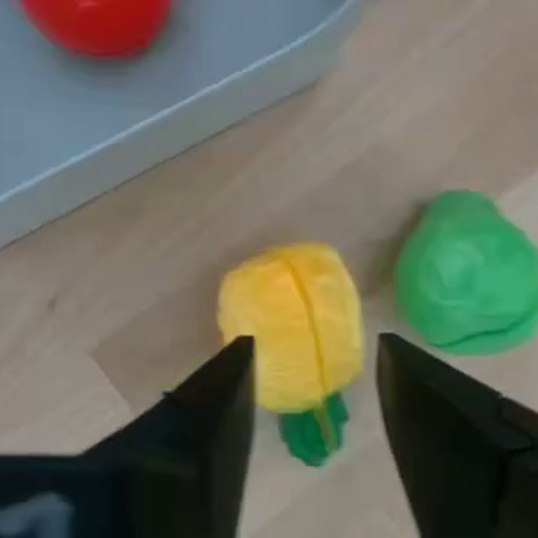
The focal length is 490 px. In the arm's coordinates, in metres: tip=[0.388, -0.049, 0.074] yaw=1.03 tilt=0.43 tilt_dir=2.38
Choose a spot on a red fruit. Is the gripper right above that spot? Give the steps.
Red fruit: at (94, 27)
Where the gripper would land: (283, 337)
Error right in the image ≈ -0.064 m
Error up in the image ≈ 0.104 m
Image right, in the arm's axes = (cos(yaw), sin(yaw)) = (cos(1.03), sin(1.03)) = (0.515, 0.857)
Image up, in the arm's axes = (-sin(yaw), cos(yaw)) = (-0.857, 0.515)
Move = error right * image right + error up * image up = -0.064 * (0.515, 0.857) + 0.104 * (-0.857, 0.515) = (-0.122, -0.001) m
New position = tip + move = (0.388, -0.049) + (-0.122, -0.001) = (0.266, -0.050) m
Length of the move = sqrt((-0.122)^2 + (-0.001)^2) = 0.122 m
Lined up (within 0.02 m)? 0.122 >= 0.02, so no
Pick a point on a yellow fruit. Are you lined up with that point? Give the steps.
Yellow fruit: at (287, 292)
Where the gripper would land: (283, 337)
Error right in the image ≈ 0.002 m
Error up in the image ≈ 0.015 m
Image right, in the arm's axes = (cos(yaw), sin(yaw)) = (cos(1.03), sin(1.03)) = (0.515, 0.857)
Image up, in the arm's axes = (-sin(yaw), cos(yaw)) = (-0.857, 0.515)
Move = error right * image right + error up * image up = 0.002 * (0.515, 0.857) + 0.015 * (-0.857, 0.515) = (-0.012, 0.009) m
New position = tip + move = (0.388, -0.049) + (-0.012, 0.009) = (0.376, -0.040) m
Length of the move = sqrt((-0.012)^2 + 0.009^2) = 0.015 m
Lined up (within 0.02 m)? 0.015 < 0.02, so yes
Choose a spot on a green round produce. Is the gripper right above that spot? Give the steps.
Green round produce: at (472, 266)
Where the gripper would land: (283, 337)
Error right in the image ≈ 0.064 m
Error up in the image ≈ 0.024 m
Image right, in the arm's axes = (cos(yaw), sin(yaw)) = (cos(1.03), sin(1.03)) = (0.515, 0.857)
Image up, in the arm's axes = (-sin(yaw), cos(yaw)) = (-0.857, 0.515)
Move = error right * image right + error up * image up = 0.064 * (0.515, 0.857) + 0.024 * (-0.857, 0.515) = (0.012, 0.067) m
New position = tip + move = (0.388, -0.049) + (0.012, 0.067) = (0.400, 0.018) m
Length of the move = sqrt(0.012^2 + 0.067^2) = 0.068 m
Lined up (within 0.02 m)? 0.068 >= 0.02, so no
